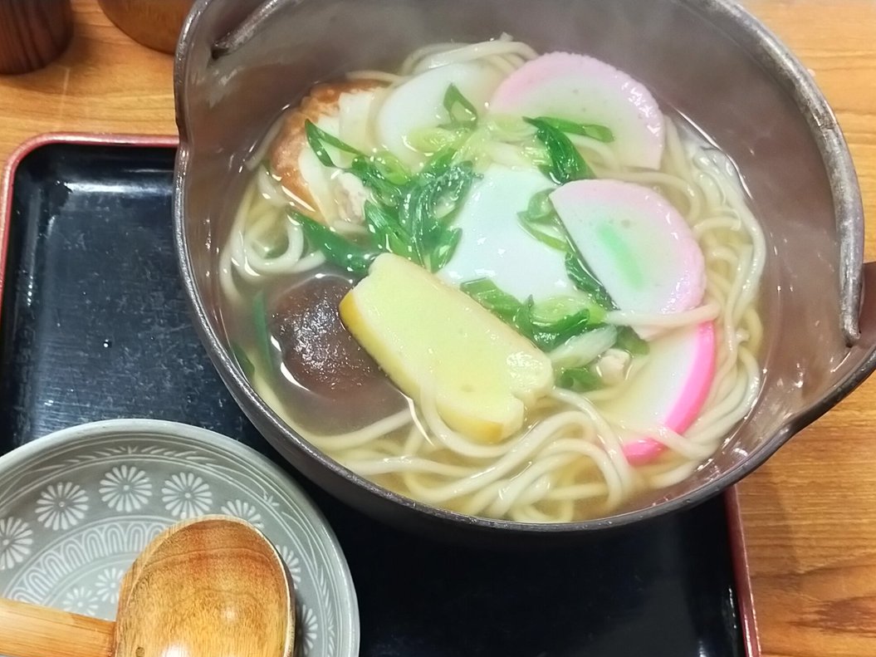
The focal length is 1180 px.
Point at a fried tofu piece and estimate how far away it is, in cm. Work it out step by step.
Pixel: (300, 158)
Edges: (306, 208), (342, 80)
Apparent size = √((342 − 306)² + (208 − 80)²) = 133 px
Actual size ≈ 4.2 cm
Distance from the camera = focal length × actual size / apparent size = 1180 × 4.2 / 133 = 37.3 cm
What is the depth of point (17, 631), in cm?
31.2
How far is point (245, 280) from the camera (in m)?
0.361
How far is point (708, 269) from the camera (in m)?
0.371
